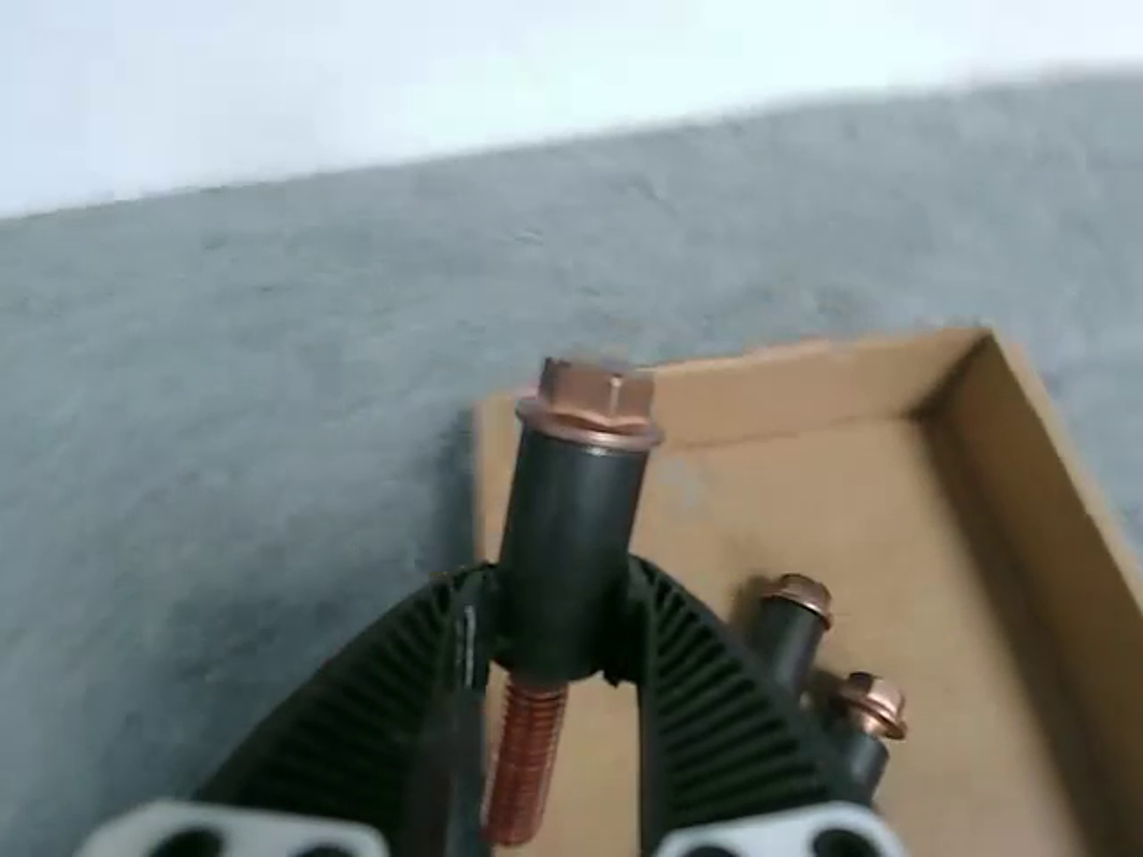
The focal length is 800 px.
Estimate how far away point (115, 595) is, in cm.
27.0
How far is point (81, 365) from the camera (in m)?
0.34
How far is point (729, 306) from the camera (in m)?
0.32
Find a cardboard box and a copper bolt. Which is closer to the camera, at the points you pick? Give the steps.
Cardboard box: at (902, 472), depth ≈ 26.8 cm
Copper bolt: at (876, 700), depth ≈ 20.9 cm
Compare the depths: 20.9 < 26.8
Answer: copper bolt
